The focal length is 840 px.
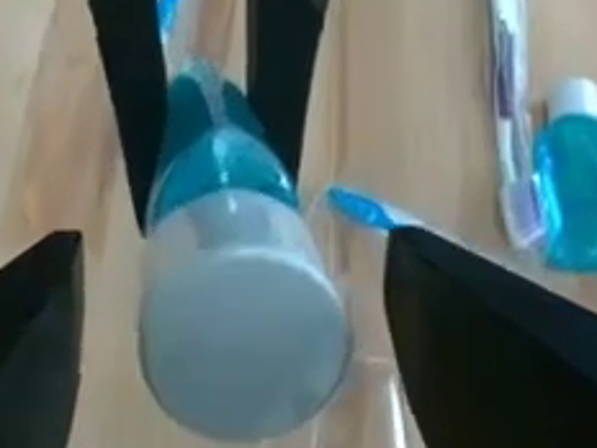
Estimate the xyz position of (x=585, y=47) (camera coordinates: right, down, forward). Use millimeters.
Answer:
(146, -92, 450)

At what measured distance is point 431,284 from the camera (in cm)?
9.6

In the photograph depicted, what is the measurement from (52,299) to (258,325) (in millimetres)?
21

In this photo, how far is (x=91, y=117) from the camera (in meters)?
0.359

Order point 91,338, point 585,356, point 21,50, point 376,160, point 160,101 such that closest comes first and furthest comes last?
point 585,356
point 160,101
point 91,338
point 21,50
point 376,160

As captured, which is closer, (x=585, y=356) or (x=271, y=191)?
(x=585, y=356)

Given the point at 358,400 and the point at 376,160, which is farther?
the point at 376,160

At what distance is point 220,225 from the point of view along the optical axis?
0.093m

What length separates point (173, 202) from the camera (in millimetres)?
106

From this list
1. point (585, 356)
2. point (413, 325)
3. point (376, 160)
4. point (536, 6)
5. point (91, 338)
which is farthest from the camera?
point (536, 6)

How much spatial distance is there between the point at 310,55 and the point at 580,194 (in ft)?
0.911

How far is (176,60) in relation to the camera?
0.379m

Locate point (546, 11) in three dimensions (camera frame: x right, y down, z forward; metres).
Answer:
(0.129, -0.112, 0.453)

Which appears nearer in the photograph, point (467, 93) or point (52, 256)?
point (52, 256)

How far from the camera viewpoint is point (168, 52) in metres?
0.381

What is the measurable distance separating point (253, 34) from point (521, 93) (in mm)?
302

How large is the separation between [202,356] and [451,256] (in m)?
0.031

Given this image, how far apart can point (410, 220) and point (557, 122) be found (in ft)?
0.294

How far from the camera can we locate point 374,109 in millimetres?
400

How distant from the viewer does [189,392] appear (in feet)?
0.294

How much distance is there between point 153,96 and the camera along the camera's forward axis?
137 millimetres

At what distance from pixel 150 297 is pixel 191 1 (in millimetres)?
331

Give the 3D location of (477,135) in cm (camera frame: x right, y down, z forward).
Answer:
(8.3, -4.3, 40.9)
